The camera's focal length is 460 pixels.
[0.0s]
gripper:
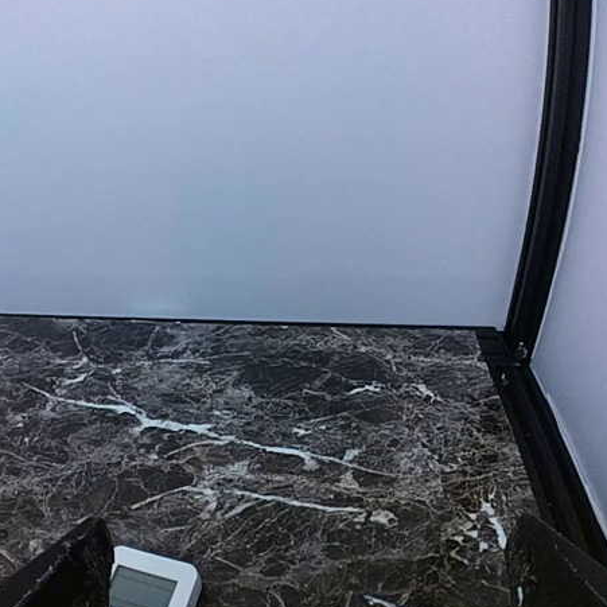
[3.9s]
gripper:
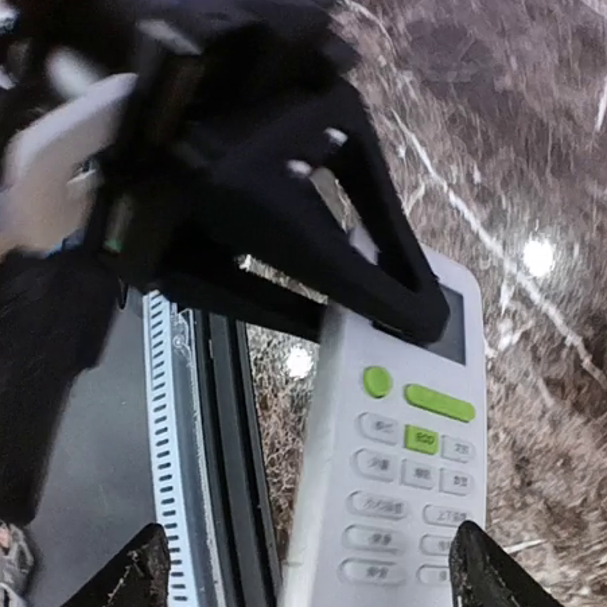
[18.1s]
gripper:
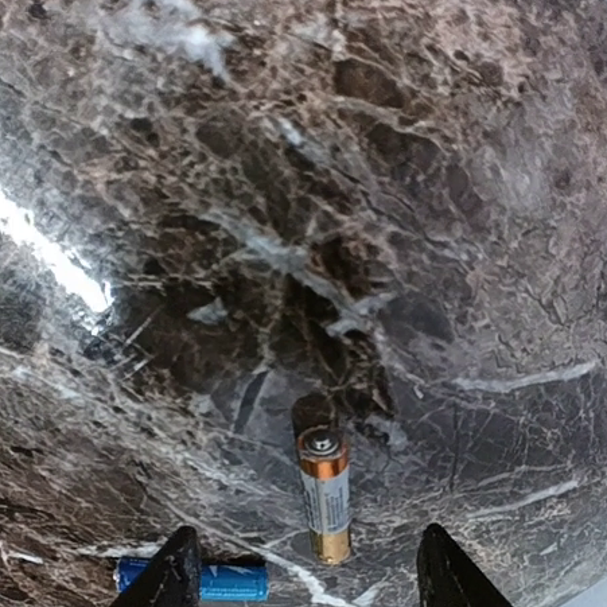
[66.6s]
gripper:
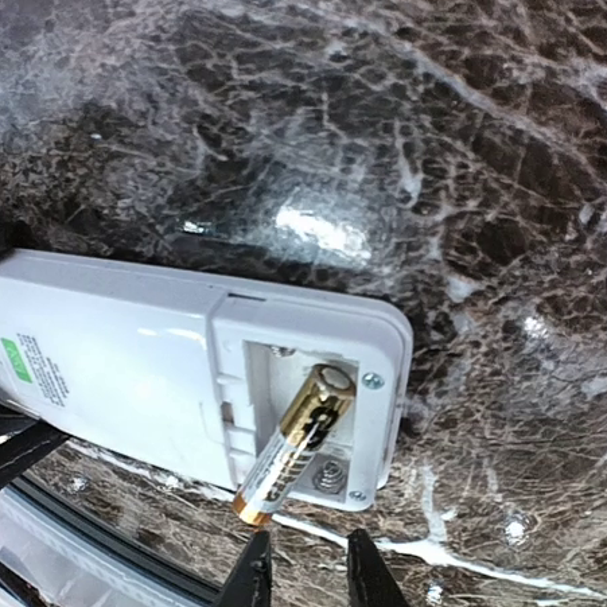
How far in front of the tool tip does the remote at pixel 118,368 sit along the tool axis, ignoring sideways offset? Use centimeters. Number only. 1.9
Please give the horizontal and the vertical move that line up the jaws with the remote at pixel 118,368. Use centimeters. 4.2 to the left, 3.5 up
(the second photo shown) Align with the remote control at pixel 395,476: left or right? right
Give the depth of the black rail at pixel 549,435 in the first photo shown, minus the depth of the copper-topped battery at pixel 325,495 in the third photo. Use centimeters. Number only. 26.0
